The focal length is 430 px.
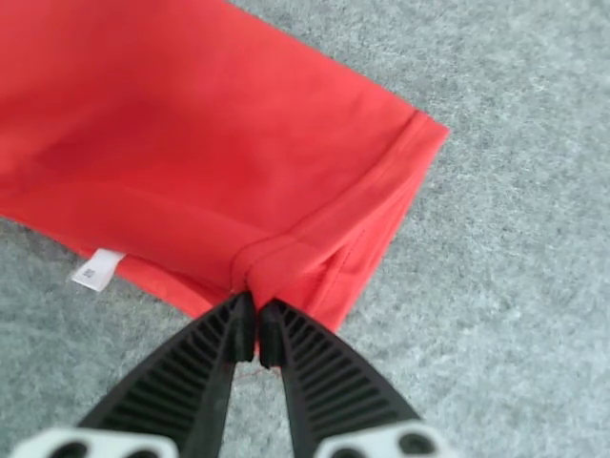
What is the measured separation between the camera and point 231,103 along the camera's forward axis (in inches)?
7.69

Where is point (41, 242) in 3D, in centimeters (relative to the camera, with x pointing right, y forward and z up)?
(-12.3, 20.8, -0.8)

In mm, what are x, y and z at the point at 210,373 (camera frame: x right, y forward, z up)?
(-19, 95, -32)

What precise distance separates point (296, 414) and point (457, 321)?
152mm

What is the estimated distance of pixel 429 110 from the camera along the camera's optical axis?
22.0 centimetres

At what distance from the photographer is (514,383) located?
215mm

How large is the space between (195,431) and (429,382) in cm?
16.2

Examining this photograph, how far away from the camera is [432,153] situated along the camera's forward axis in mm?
203

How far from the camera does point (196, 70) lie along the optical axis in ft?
0.638

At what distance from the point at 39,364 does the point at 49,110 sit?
11.8 centimetres

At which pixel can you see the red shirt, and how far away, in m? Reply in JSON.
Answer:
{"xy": [172, 142], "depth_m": 0.191}

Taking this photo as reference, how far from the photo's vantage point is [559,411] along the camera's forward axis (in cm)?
21.4

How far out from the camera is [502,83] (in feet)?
0.728

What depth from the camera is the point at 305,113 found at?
7.84 inches

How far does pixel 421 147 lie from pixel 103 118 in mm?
143
